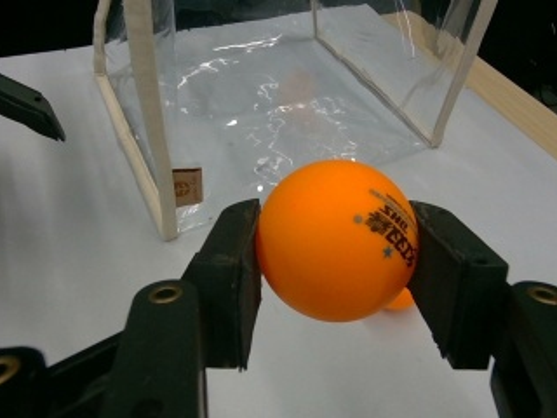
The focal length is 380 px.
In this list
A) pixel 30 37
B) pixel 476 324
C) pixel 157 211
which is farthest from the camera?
pixel 30 37

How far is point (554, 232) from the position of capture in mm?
283

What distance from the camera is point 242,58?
0.405 metres

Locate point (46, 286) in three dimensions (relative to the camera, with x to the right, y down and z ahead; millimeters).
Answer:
(-142, 48, 241)

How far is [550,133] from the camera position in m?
0.392

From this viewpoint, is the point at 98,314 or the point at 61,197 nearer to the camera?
the point at 98,314

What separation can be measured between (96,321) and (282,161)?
176mm

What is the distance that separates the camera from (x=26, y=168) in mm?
297

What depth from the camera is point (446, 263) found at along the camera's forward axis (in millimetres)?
74

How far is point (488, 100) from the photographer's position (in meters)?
0.422

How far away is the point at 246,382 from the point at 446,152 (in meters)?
0.256

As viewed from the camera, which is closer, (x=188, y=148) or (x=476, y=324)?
(x=476, y=324)

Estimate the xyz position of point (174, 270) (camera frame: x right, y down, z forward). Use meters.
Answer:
(-0.067, 0.040, 0.251)

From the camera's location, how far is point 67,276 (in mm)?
245

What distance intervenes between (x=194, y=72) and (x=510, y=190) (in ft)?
1.036

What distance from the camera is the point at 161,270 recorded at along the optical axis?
0.250 meters

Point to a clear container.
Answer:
(282, 86)
